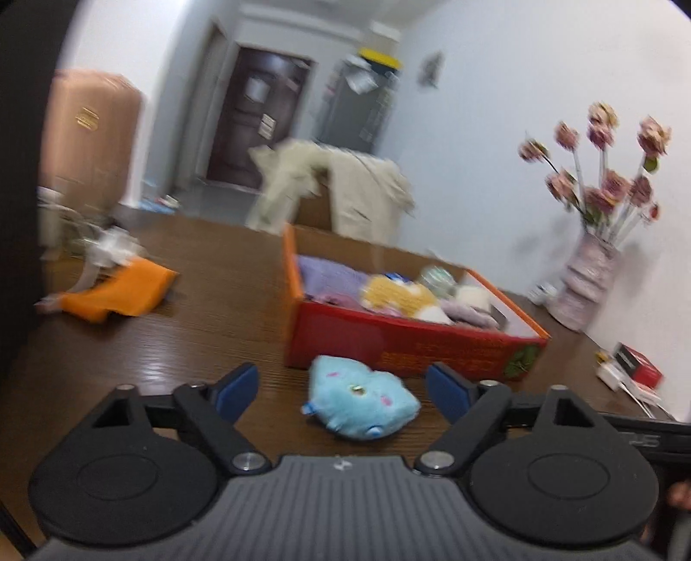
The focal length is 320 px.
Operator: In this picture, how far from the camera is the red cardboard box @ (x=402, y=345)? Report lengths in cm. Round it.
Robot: I'd estimate 29 cm.
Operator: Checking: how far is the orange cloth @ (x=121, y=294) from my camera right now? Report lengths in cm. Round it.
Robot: Maybe 27 cm.
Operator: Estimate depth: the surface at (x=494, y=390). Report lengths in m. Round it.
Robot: The camera is 0.09 m from the surface at (x=494, y=390).
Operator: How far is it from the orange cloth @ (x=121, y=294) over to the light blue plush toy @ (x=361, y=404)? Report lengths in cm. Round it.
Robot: Approximately 25 cm.
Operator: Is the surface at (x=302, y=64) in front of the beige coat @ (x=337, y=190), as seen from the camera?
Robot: No
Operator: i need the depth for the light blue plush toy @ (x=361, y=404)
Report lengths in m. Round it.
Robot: That's 0.22 m.
